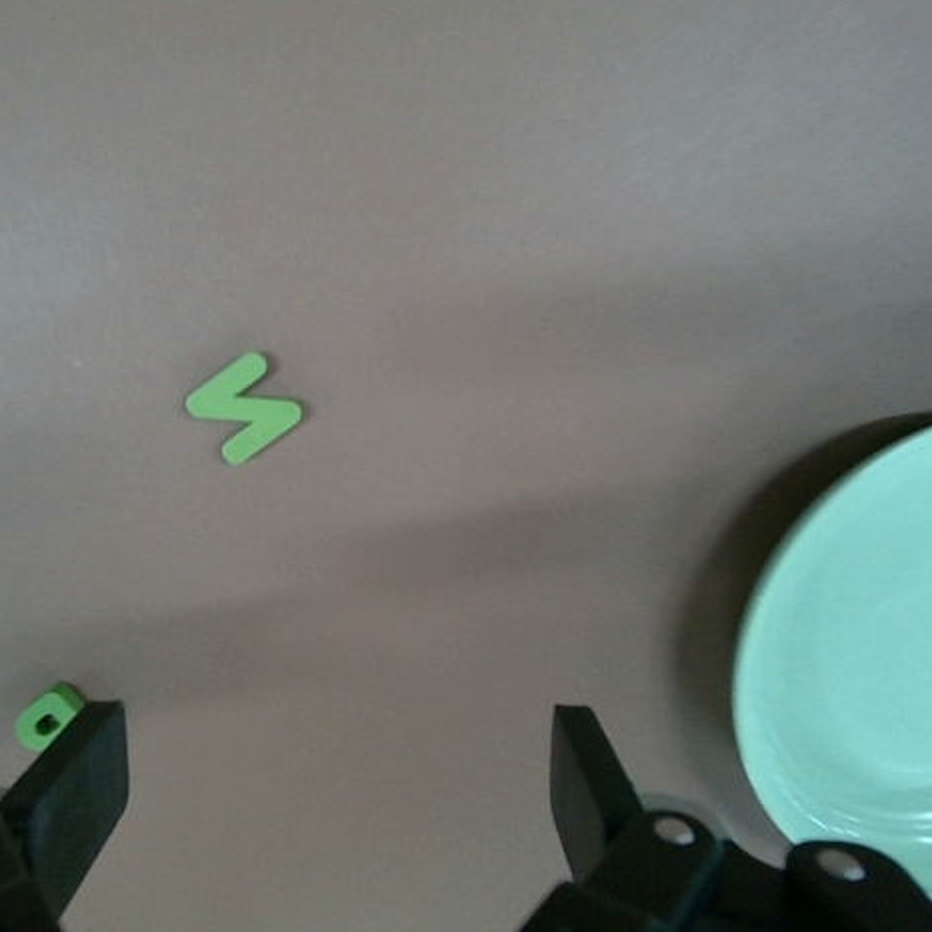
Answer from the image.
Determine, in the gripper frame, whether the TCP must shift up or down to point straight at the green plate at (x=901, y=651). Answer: down
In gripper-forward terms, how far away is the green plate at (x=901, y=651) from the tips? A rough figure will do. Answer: about 141 mm
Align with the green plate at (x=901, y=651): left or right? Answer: right
